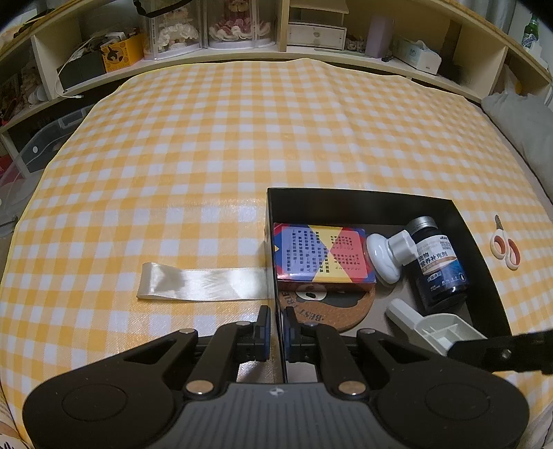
Query: Give me the direct distance from the cream ribbon at pixel (204, 280) to the point at (186, 72). Answer in inches.
Result: Approximately 19.4 inches
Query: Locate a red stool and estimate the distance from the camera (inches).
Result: Not in the image
Query: At which pixel can you see a black box, and how far away, in inches?
Result: (363, 197), 8.6 inches
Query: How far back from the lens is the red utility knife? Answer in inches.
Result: Not in frame
Query: What's the depth to the dark blue bottle? Answer in inches.
Result: Approximately 7.8 inches
